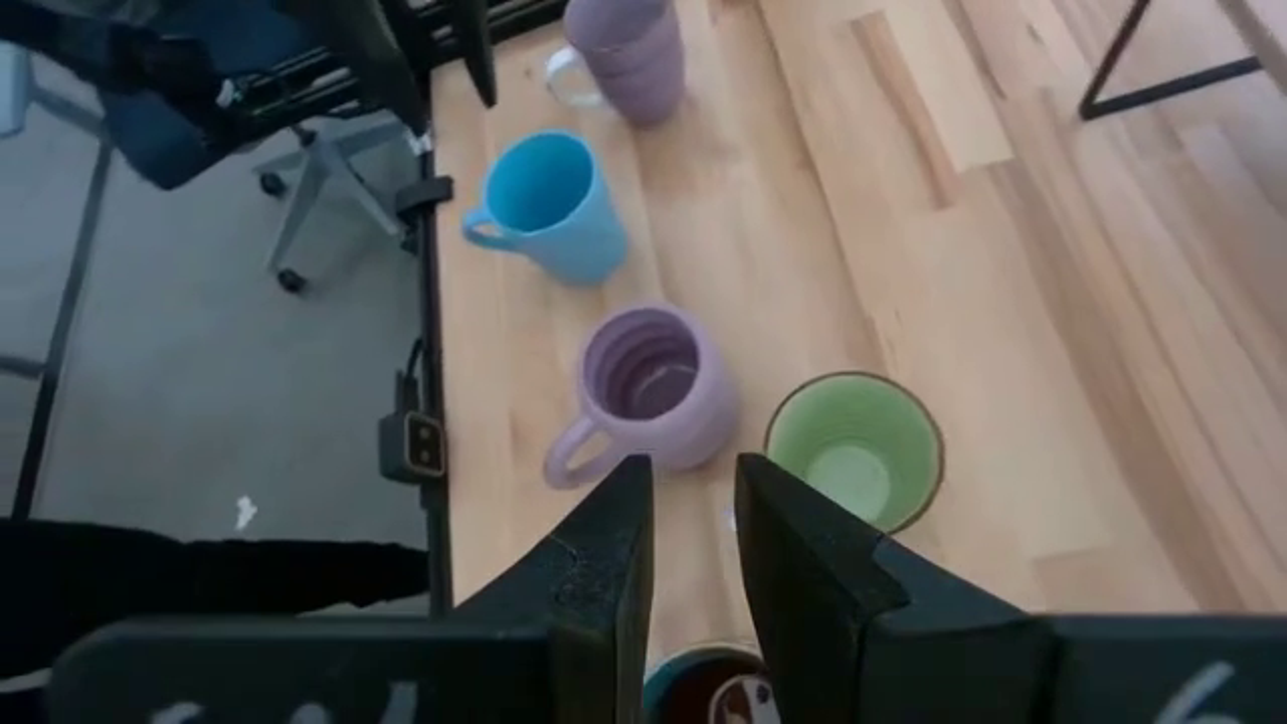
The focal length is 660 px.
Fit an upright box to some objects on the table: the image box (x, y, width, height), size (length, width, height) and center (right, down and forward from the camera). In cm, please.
- blue mug: [463, 131, 164, 155]; [12.3, 8.8, 9.6]; [-7.9, -10.2, 51.0] cm

